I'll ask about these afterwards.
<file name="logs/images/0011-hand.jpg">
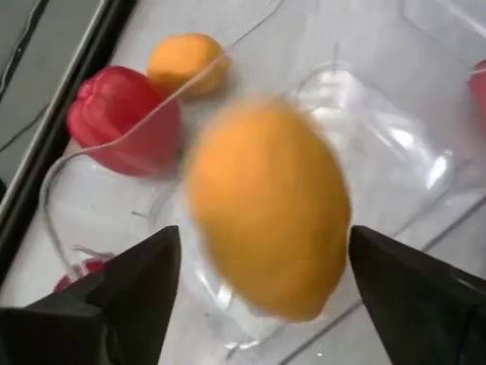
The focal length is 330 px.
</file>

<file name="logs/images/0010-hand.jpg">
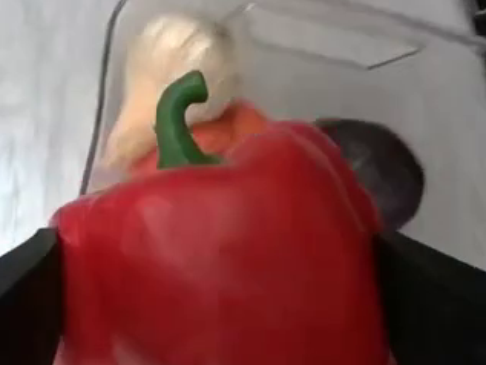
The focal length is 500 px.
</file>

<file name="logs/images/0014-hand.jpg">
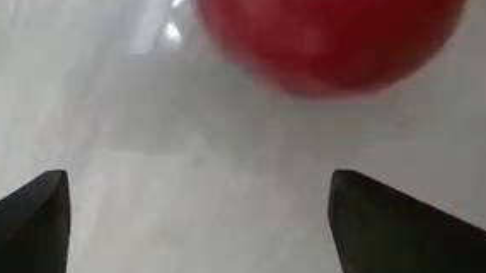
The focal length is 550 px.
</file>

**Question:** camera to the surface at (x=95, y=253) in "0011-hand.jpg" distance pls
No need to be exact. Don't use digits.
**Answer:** thirty centimetres

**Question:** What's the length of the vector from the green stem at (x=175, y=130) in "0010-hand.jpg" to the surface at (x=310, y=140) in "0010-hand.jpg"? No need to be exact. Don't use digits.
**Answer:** three centimetres

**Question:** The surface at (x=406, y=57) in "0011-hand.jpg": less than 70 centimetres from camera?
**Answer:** yep

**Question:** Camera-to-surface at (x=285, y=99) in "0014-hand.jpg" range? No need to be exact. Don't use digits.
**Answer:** nineteen centimetres

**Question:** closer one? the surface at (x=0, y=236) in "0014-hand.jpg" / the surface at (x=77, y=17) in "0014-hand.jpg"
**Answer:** the surface at (x=0, y=236) in "0014-hand.jpg"

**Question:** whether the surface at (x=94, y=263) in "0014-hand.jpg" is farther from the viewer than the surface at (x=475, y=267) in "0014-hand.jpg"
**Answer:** yep

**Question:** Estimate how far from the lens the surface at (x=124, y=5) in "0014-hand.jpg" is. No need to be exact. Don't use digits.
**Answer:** eighteen centimetres

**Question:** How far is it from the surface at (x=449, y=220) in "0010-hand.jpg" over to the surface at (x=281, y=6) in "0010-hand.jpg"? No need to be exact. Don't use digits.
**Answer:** seventeen centimetres

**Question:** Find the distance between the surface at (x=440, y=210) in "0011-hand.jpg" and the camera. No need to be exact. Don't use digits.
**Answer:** twenty-five centimetres

